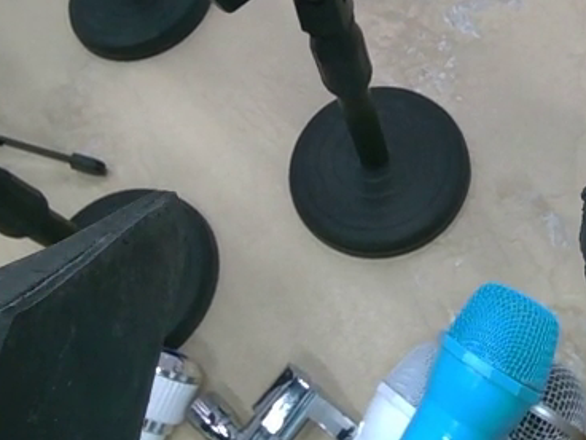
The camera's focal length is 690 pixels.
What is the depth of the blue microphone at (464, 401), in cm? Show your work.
Real span ≈ 3.9 cm
Opposite edges: (427, 384), (515, 425)
Apparent span = sqrt((515 - 427)^2 + (425 - 384)^2) = 97 px
Distance from the camera = focal length * real span / apparent span = 690 * 3.9 / 97 = 27.7 cm
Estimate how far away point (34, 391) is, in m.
0.088
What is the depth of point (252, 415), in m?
0.368
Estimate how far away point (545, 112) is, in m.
0.432
